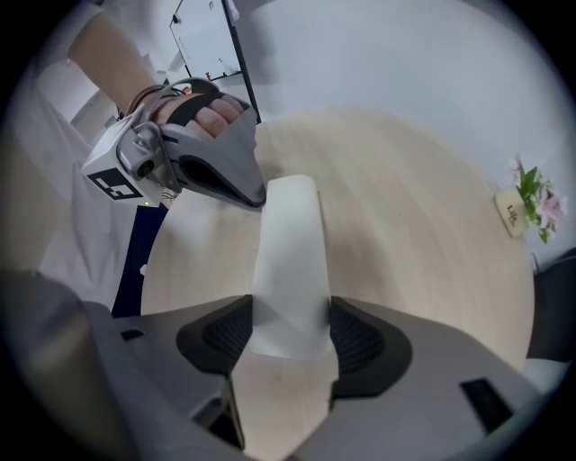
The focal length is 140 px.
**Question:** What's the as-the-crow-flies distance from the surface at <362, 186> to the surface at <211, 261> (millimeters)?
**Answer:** 222

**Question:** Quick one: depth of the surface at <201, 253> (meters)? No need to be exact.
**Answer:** 0.15

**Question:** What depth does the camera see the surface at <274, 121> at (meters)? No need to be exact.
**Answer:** 0.28

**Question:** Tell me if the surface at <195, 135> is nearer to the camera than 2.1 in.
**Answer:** no

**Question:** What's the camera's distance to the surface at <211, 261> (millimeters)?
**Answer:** 148

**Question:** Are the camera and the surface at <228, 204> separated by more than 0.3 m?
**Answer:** no

